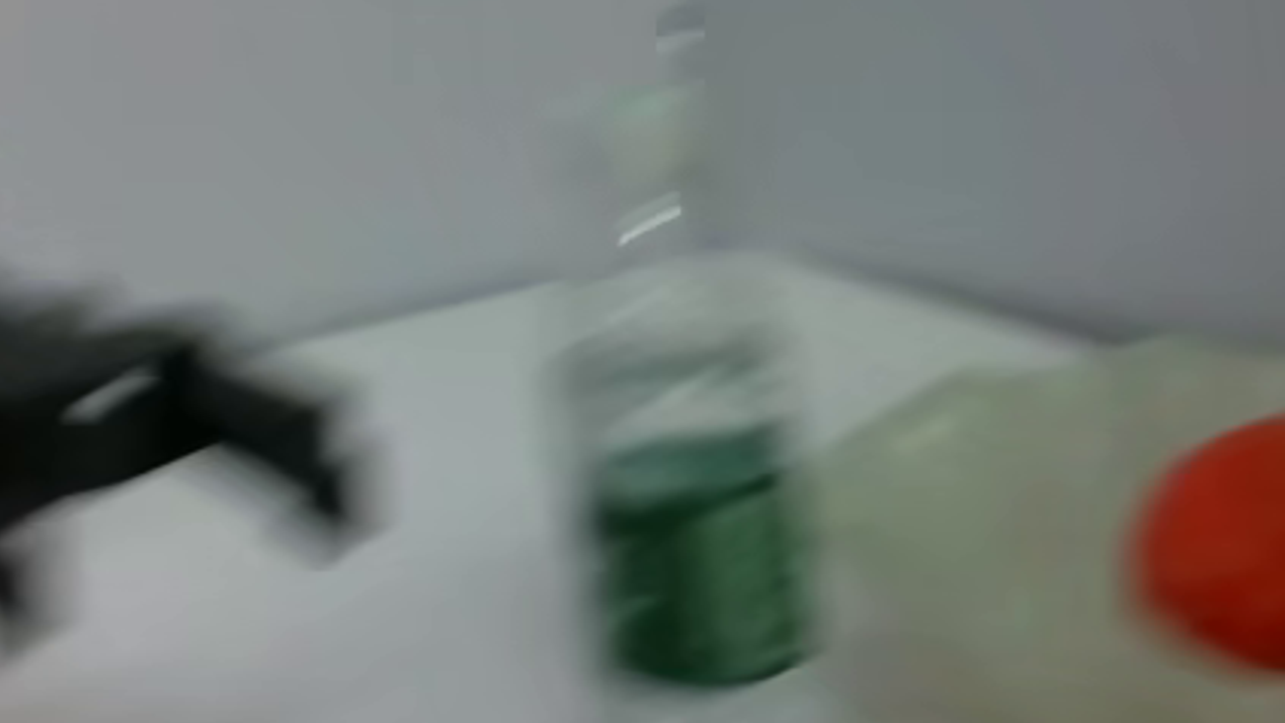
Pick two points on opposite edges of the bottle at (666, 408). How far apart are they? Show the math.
Physical span: about 5.6 cm
Edges: (565, 421), (785, 393)
Apparent span = sqrt((785 - 565)^2 + (421 - 393)^2) = 222 px
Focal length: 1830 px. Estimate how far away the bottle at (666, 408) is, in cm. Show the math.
Distance from the camera = focal length * physical span / apparent span = 1830 * 5.6 / 222 = 46.2 cm
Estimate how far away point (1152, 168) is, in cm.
74.8
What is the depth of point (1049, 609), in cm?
53.4
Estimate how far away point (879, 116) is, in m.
0.886
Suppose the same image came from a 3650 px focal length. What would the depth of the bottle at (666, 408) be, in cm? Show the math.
Distance from the camera = focal length * physical span / apparent span = 3650 * 5.6 / 222 = 92.1 cm
